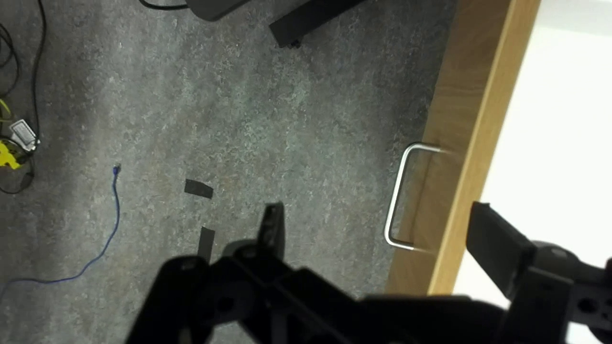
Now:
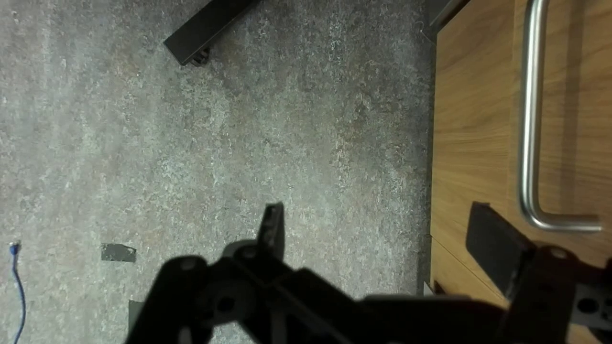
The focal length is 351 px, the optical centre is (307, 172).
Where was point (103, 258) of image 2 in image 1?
[186, 190]
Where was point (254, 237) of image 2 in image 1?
[310, 197]
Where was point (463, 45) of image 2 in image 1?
hidden
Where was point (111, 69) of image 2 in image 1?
[215, 35]
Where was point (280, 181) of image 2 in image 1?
[341, 157]
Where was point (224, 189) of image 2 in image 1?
[293, 155]
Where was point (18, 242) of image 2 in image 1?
[119, 165]
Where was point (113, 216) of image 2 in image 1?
[198, 159]
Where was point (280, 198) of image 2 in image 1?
[338, 171]
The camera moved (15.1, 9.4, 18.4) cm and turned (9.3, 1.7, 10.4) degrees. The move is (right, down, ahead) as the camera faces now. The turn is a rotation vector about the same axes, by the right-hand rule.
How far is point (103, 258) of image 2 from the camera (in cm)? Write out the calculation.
Match in image 1: (186, 190)
Lens distortion: small
Corrected for the turn = (186, 190) rotated by (-9.3, -1.7, -10.4) degrees = (182, 272)
Parallax in x = 182 − 103 = 79 px
Pixels from centre = 182 − 307 = -125 px
Depth = (focal length × move right − pixels from centre × move ahead) ÷ parallax = (351 × 15.1 − (-125) × 18.4) ÷ 79 = (5300.1 − (-2300)) ÷ 79 = 7600.1 ÷ 79 = 96.2 cm
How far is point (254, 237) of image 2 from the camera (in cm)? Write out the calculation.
Match in image 1: (310, 197)
Lens distortion: small
Corrected for the turn = (310, 197) rotated by (-9.3, -1.7, -10.4) degrees = (309, 255)
Parallax in x = 309 − 254 = 55 px
Pixels from centre = 309 − 307 = 2 px
Depth = (focal length × move right − pixels from centre × move ahead) ÷ parallax = (351 × 15.1 − 2 × 18.4) ÷ 55 = (5300.1 − 36.8) ÷ 55 = 5263.3 ÷ 55 = 95.7 cm
